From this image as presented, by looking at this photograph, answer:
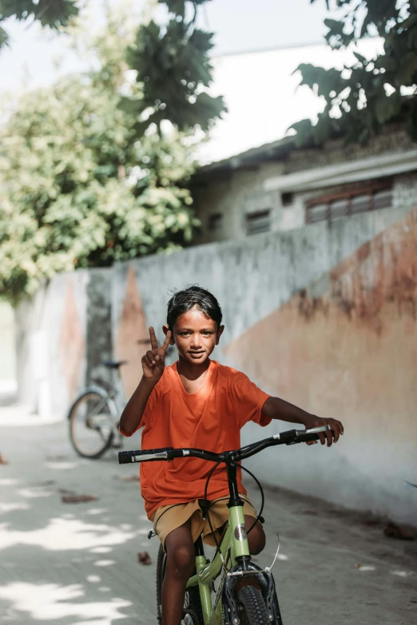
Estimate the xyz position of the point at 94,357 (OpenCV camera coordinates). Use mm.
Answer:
(-1747, 699, 12555)

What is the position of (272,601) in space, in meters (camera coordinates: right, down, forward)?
(0.19, 0.88, 2.49)

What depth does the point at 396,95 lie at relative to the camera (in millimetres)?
4977

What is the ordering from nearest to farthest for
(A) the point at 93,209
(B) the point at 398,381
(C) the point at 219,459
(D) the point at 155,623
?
(C) the point at 219,459, (D) the point at 155,623, (B) the point at 398,381, (A) the point at 93,209

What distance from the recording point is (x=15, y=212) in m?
14.6

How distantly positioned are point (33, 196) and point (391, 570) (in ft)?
36.7

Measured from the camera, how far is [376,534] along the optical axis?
5395mm

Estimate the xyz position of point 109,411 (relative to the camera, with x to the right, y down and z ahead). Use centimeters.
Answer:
(-110, 110, 910)

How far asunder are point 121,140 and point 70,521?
31.1 ft

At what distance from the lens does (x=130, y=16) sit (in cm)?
1677

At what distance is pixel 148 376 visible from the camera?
275cm

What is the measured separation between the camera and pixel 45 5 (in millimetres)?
5727

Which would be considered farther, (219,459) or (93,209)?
(93,209)

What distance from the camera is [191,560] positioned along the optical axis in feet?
9.36

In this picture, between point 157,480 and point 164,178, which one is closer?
point 157,480

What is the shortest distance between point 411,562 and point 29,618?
221 cm

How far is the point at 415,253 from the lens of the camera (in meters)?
5.43

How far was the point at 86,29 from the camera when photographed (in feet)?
55.9

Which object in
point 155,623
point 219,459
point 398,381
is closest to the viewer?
point 219,459

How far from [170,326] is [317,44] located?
17927mm

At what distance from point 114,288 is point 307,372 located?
493cm

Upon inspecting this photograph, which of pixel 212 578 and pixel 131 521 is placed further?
pixel 131 521

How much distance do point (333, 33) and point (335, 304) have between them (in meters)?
1.97
